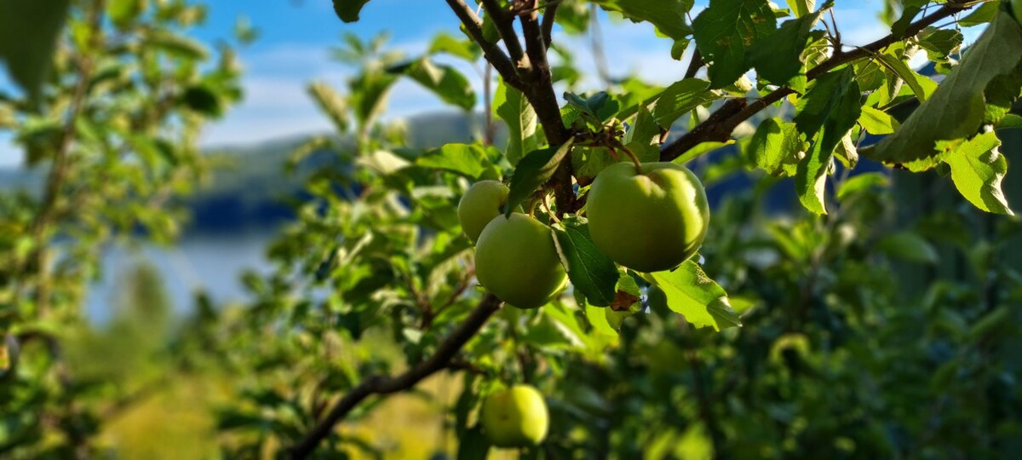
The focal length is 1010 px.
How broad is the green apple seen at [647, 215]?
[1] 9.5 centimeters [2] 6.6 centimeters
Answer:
[2]
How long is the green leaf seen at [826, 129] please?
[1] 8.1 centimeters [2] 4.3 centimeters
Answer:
[1]
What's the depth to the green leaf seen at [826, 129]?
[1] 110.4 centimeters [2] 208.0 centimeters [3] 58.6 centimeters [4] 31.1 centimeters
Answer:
[3]
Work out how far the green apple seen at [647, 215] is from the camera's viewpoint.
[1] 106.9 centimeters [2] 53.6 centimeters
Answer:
[2]
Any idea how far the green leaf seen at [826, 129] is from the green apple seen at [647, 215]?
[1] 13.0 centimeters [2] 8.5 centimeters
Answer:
[1]
